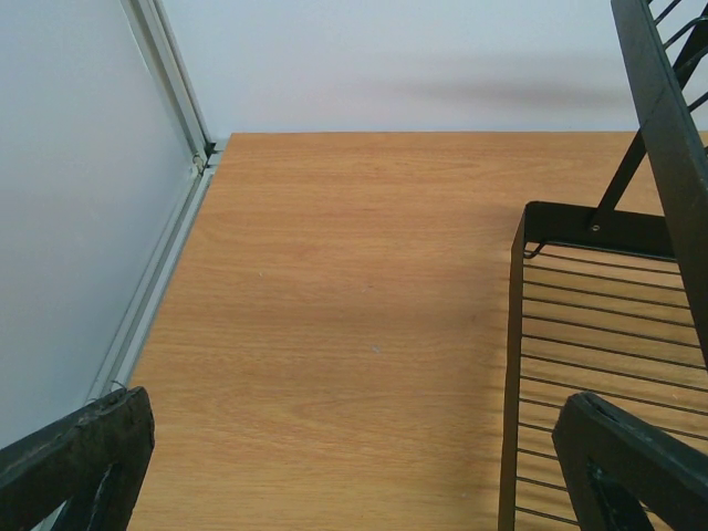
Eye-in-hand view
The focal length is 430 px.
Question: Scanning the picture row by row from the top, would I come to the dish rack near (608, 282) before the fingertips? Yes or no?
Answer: Yes.

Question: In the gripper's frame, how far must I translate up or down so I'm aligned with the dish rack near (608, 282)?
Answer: Down: 4.5 inches.

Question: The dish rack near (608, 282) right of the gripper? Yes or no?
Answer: Yes.

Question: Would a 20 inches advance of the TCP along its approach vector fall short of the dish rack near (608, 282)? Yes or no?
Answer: No.

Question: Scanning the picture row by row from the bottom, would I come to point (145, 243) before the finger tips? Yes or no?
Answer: No.

